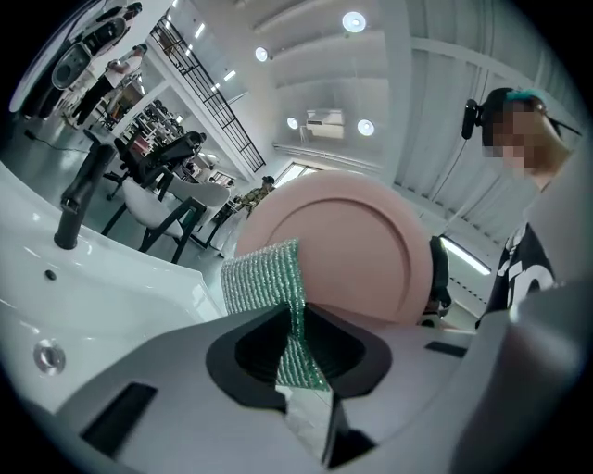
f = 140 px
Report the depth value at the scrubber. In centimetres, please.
roughly 11.5 centimeters

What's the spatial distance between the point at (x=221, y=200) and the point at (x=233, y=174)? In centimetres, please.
roughly 634.6 centimeters

